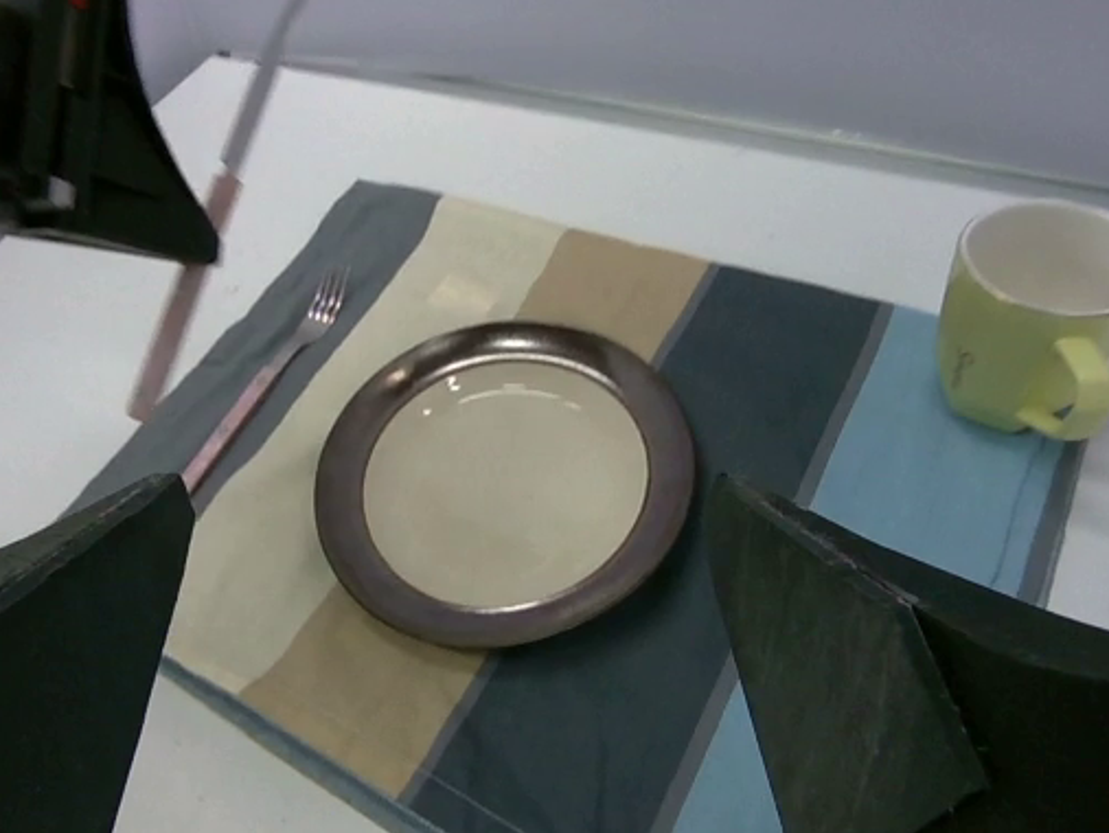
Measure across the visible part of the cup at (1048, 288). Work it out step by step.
Real size ~ 12.0 cm
Opposite edges: (1010, 429), (1071, 205)
Size in pixels = sqrt((1071 - 1010)**2 + (429 - 205)**2) = 232 px
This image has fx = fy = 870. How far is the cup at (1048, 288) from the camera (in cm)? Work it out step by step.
Distance from the camera = focal length * real size / size in pixels = 870 * 12.0 / 232 = 45.0 cm
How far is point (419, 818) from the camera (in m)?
0.405
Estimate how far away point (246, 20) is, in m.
0.954
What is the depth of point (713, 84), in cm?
71.0
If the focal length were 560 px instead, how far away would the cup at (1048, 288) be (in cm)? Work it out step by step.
Distance from the camera = focal length * real size / size in pixels = 560 * 12.0 / 232 = 29.0 cm
